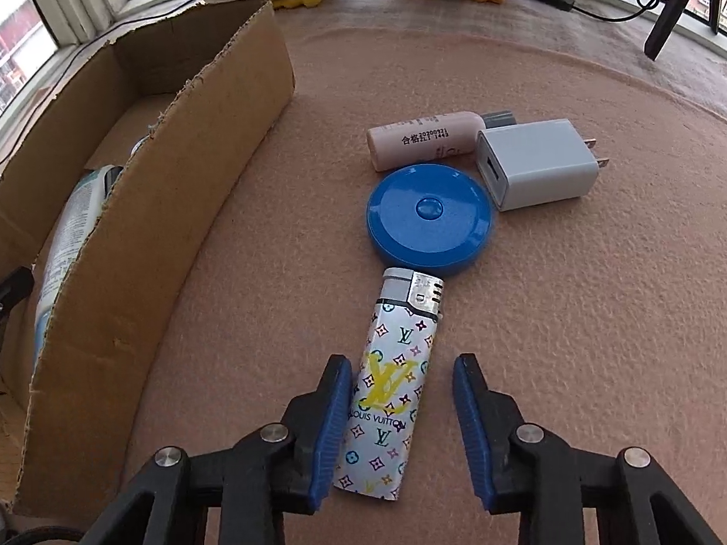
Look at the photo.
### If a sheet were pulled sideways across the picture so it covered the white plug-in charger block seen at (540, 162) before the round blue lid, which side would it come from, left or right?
Right.

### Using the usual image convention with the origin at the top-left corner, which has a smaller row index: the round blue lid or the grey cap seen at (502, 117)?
The grey cap.

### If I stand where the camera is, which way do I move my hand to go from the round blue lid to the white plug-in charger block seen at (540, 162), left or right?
Right.

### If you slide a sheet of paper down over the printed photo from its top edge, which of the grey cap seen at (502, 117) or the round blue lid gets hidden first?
The grey cap.

